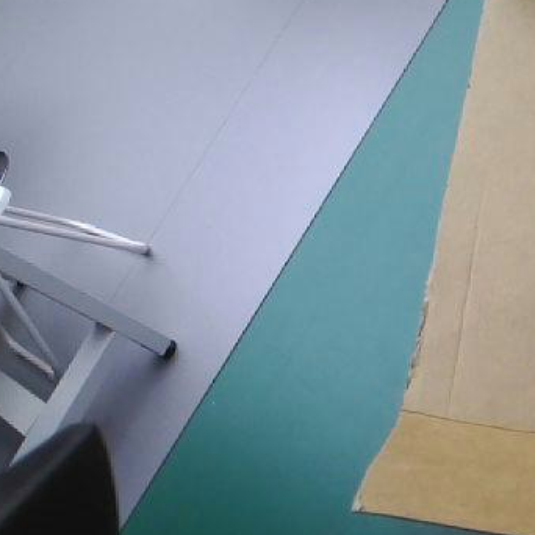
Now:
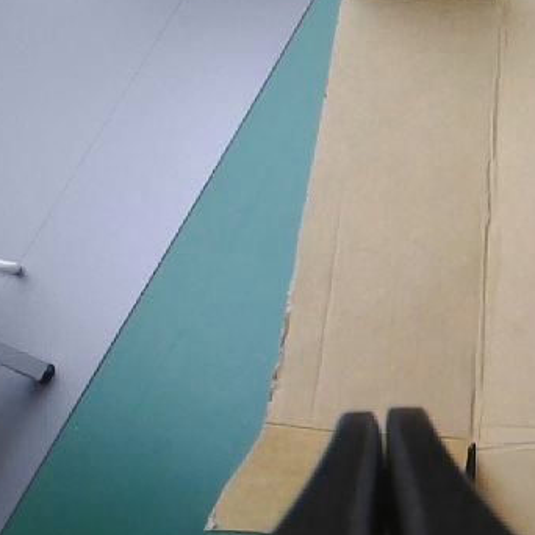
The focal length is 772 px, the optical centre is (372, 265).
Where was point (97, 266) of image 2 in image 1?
[218, 250]
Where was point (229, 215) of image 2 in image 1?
[364, 203]
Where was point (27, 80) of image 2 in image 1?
[160, 70]
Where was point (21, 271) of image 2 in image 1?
[148, 251]
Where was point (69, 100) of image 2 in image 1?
[198, 90]
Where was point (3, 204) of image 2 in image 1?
[135, 187]
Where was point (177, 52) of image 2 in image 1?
[301, 44]
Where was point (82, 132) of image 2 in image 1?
[208, 120]
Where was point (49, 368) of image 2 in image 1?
[171, 344]
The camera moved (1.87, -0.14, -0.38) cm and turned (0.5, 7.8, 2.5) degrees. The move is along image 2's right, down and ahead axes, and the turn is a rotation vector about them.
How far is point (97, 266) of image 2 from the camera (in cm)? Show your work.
In image 1: (218, 250)
Lens distortion: small
With the camera's turn undone = (218, 250) rotated by (-0.5, -7.8, -2.5) degrees = (105, 266)
Shift in x = 105 - 97 = 8 px, too small to triangulate
Depth by eye ≈ 198.1 cm
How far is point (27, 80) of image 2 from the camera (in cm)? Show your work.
In image 1: (160, 70)
Lens distortion: small
With the camera's turn undone = (160, 70) rotated by (-0.5, -7.8, -2.5) degrees = (34, 80)
Shift in x = 34 - 27 = 7 px, too small to triangulate
Depth by eye ≈ 268.0 cm
